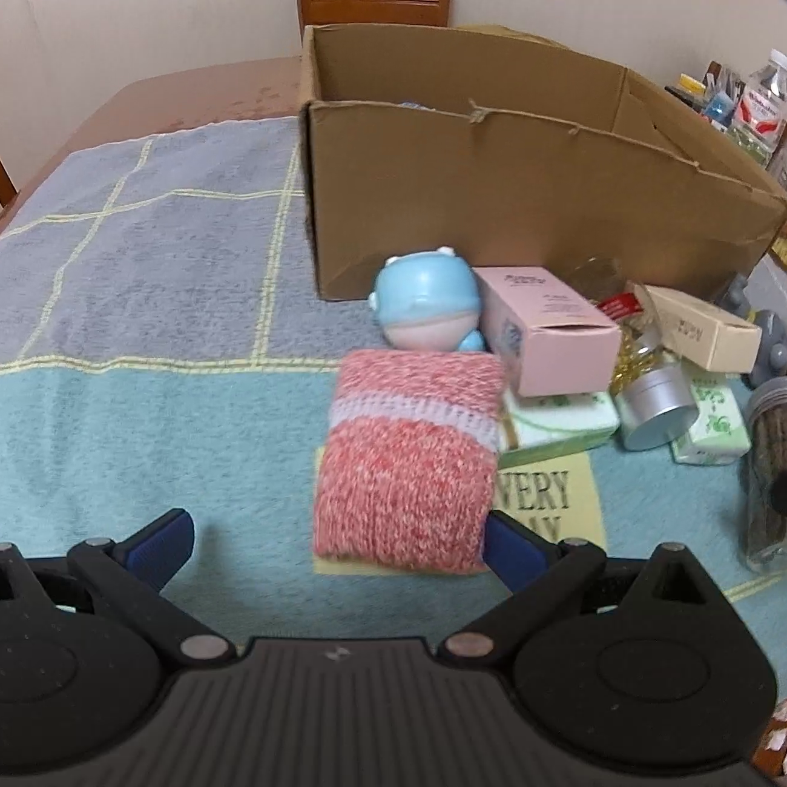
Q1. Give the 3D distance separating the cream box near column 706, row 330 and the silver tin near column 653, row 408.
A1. 2.0 inches.

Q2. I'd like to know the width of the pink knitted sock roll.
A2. 2.3 inches.

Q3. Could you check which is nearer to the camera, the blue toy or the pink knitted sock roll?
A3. The pink knitted sock roll.

